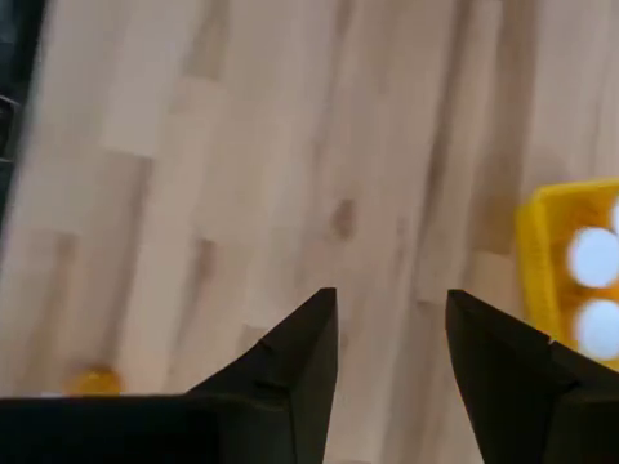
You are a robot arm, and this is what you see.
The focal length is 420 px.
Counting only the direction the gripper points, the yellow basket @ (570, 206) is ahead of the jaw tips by 22 cm.
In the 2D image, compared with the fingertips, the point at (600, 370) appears lower.
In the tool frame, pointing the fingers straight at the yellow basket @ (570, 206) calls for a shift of 16 cm to the right and 4 cm down.
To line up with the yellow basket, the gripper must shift right.
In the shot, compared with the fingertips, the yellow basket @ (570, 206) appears higher.
